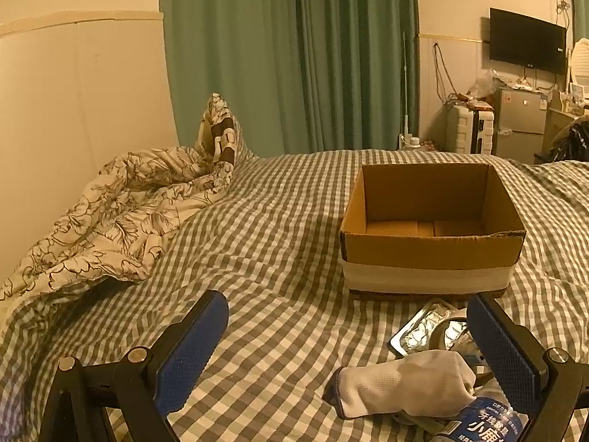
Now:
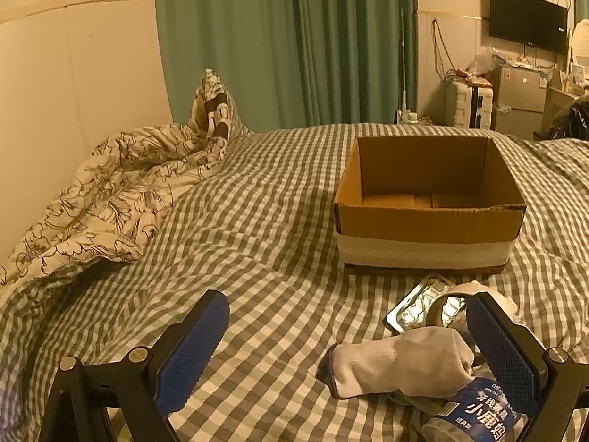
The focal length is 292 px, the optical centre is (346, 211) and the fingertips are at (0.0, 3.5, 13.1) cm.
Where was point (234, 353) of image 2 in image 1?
[243, 376]
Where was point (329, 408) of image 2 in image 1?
[335, 428]
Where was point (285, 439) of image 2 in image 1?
out of view
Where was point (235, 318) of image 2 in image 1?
[244, 342]
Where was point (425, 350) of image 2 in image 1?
[428, 373]
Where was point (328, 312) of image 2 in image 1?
[334, 336]
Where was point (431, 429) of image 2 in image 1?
out of view
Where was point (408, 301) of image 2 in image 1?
[411, 326]
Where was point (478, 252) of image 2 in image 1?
[479, 277]
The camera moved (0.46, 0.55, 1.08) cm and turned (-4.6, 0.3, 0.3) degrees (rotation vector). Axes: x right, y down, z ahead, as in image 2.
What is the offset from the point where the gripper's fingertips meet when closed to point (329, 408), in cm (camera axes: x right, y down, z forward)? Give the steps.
In image 1: (335, 428)
Lens distortion: too large to triangulate
Estimated depth ≈ 19.4 cm
Right of the camera ≈ -1.4 cm
Down from the camera ≈ 15.7 cm
Offset = (right, down, depth) - fingertips = (-1.4, 15.7, 19.4) - (0.0, 3.5, 13.1) = (-1.4, 12.2, 6.3) cm
Is that point where the fingertips would close? no
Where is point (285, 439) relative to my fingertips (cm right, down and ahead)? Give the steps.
In image 1: out of view, so can't triangulate
Estimated depth ≈ 15.0 cm
Right of the camera ≈ -4.2 cm
Down from the camera ≈ 15.5 cm
Offset = (right, down, depth) - fingertips = (-4.2, 15.5, 15.0) - (0.0, 3.5, 13.1) = (-4.2, 12.0, 1.9) cm
Is that point where the fingertips would close? no
